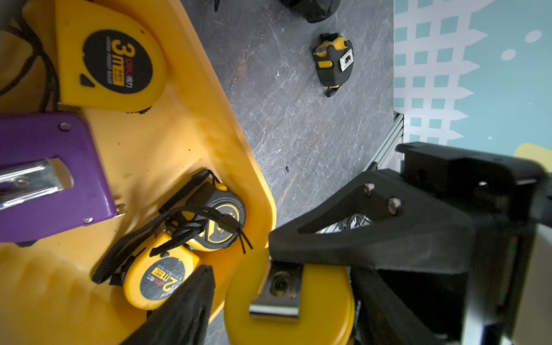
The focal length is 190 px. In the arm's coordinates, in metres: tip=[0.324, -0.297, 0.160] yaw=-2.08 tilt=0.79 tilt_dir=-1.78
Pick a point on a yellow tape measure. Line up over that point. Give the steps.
Yellow tape measure: at (322, 302)
Going straight down, the gripper lands at: (277, 277)
Offset right in the image ≈ -0.001 m
Offset up in the image ≈ 0.008 m (measured parallel to the ground, though from here the point appears below the landing spot)
Image right, in the arm's axes = (cos(yaw), sin(yaw)) = (cos(-2.08), sin(-2.08)) = (-0.487, -0.873)
Image up, in the arm's axes = (-sin(yaw), cos(yaw)) = (0.873, -0.487)
Move = offset right · image right + offset up · image up = -0.001 · (-0.487, -0.873) + 0.008 · (0.873, -0.487) = (0.007, -0.003) m
Target = tip + move = (0.324, -0.297) + (0.007, -0.003) = (0.331, -0.300) m
Length of the move = √(0.007² + (-0.003)²) = 0.008 m
Lined up before the move (within 0.02 m)? 0.008 < 0.02, so yes
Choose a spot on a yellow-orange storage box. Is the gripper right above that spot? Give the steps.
Yellow-orange storage box: at (239, 155)
Going straight down, the gripper lands at: (277, 277)
Offset right in the image ≈ 0.044 m (measured parallel to the ground, though from here the point appears left of the landing spot)
Offset up in the image ≈ 0.038 m
Image right, in the arm's axes = (cos(yaw), sin(yaw)) = (cos(-2.08), sin(-2.08)) = (-0.487, -0.873)
Image up, in the arm's axes = (-sin(yaw), cos(yaw)) = (0.873, -0.487)
Move = offset right · image right + offset up · image up = 0.044 · (-0.487, -0.873) + 0.038 · (0.873, -0.487) = (0.012, -0.057) m
Target = tip + move = (0.324, -0.297) + (0.012, -0.057) = (0.336, -0.354) m
Length of the move = √(0.012² + (-0.057)²) = 0.058 m
Lined up (within 0.02 m)? 0.058 ≥ 0.02, so no
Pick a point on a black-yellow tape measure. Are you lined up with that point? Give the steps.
Black-yellow tape measure: at (333, 63)
Going straight down, the gripper lands at: (277, 277)
Offset right in the image ≈ 0.211 m
Offset up in the image ≈ 0.139 m
Image right, in the arm's axes = (cos(yaw), sin(yaw)) = (cos(-2.08), sin(-2.08)) = (-0.487, -0.873)
Image up, in the arm's axes = (-sin(yaw), cos(yaw)) = (0.873, -0.487)
Move = offset right · image right + offset up · image up = 0.211 · (-0.487, -0.873) + 0.139 · (0.873, -0.487) = (0.019, -0.252) m
Target = tip + move = (0.324, -0.297) + (0.019, -0.252) = (0.343, -0.549) m
Length of the move = √(0.019² + (-0.252)²) = 0.253 m
Lined up (within 0.02 m)? 0.253 ≥ 0.02, so no
